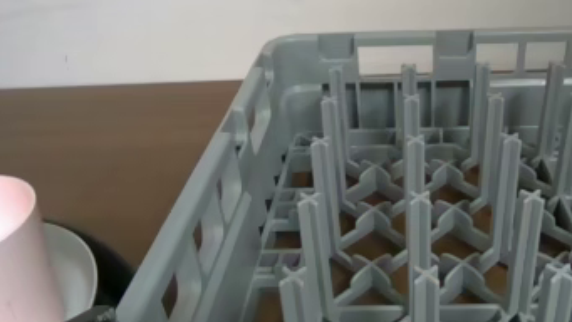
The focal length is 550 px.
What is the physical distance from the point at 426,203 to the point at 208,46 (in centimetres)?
38.8

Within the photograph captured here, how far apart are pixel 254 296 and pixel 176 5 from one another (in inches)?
15.32

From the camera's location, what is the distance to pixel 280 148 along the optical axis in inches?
16.97

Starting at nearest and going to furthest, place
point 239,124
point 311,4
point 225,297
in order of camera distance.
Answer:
point 225,297, point 239,124, point 311,4

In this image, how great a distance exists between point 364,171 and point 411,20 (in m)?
0.254

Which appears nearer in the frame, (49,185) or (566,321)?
(566,321)

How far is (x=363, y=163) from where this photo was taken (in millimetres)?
412

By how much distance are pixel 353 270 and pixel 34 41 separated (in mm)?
496

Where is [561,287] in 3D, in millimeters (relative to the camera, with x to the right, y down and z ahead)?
(108, 50, 201)

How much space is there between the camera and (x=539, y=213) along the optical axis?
24.2 centimetres

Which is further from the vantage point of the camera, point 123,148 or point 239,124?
point 123,148

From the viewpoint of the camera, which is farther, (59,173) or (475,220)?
(59,173)

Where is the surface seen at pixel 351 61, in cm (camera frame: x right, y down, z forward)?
(5.4, -8.1, 43.9)

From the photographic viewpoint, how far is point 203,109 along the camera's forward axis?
1.926ft

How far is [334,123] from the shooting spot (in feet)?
1.295

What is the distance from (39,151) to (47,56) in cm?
16.5

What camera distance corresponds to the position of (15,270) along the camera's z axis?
284 millimetres

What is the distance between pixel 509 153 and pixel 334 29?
1.133ft

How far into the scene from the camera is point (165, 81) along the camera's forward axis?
2.172ft

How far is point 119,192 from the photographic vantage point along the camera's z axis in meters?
0.473

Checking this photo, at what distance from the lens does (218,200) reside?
0.291 m

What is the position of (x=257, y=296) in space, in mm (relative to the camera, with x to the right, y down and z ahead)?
(-15, 79, 329)

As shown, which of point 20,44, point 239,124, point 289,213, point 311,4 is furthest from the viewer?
point 20,44
